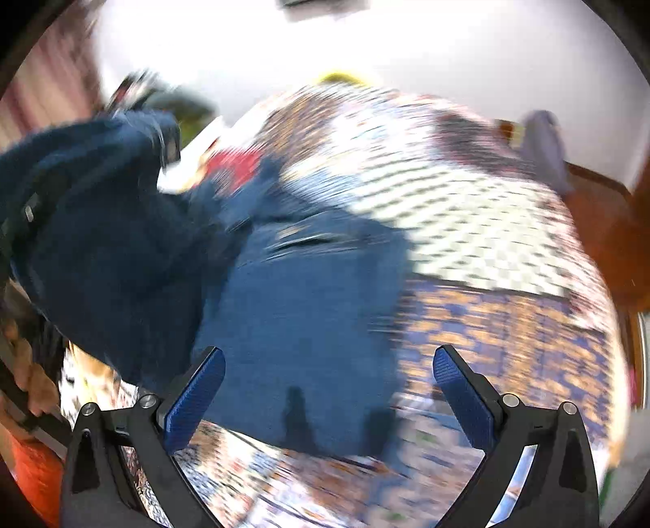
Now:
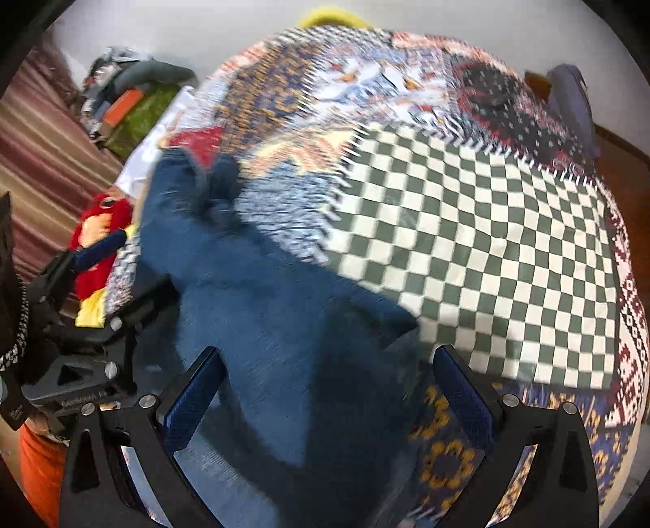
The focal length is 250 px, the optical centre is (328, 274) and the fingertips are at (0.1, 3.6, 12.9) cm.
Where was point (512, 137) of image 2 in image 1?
[473, 159]
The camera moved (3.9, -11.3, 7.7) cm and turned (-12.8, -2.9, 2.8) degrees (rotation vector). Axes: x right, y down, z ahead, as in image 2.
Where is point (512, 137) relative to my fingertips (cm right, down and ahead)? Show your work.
In image 1: (473, 159)
Lens distortion: significant, but it mostly cancels in the depth
Corrected for the turn = (473, 159) rotated by (12.8, 2.9, -2.8) degrees = (506, 67)
Shift in y = 67 - 137 = -70 px
Pixels from centre = 67 - 274 = -207 px
Depth = (focal length * move down - pixels from centre * move ahead) / shift = (250 * (-11.3) - (-207) * 7.7) / (-70) = (-2825 - (-1593.9)) / (-70) = -1231.1 / (-70) = 17.6 cm
Right of the camera ≈ 19.1 cm
Down from the camera ≈ -14.3 cm
Offset = (right, down, depth) - fingertips = (19.1, -14.3, 17.6) - (0.1, 3.6, 12.9) = (19.0, -17.9, 4.7) cm
If I closed now, would that point be between the fingertips? no
